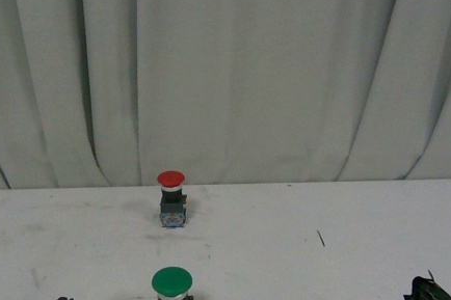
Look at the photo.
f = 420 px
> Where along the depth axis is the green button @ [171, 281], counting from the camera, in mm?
384mm.
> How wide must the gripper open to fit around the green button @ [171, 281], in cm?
About 3.7cm, judging by the image.
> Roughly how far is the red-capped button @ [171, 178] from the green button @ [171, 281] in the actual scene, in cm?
The distance is about 21.5cm.
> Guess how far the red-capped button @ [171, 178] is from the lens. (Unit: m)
0.569m.
